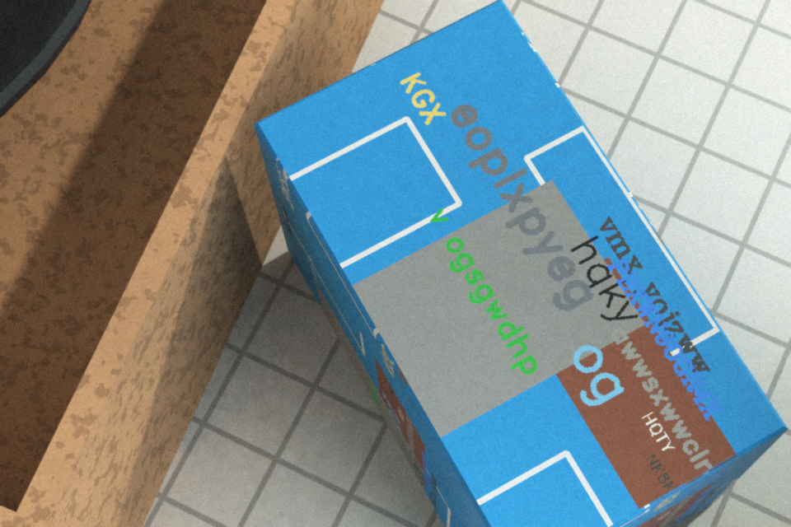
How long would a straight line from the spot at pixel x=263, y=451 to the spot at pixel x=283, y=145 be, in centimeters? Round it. approximately 10 centimeters
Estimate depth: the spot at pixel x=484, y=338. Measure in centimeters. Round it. approximately 30 centimeters
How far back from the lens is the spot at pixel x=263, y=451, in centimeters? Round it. approximately 37 centimeters
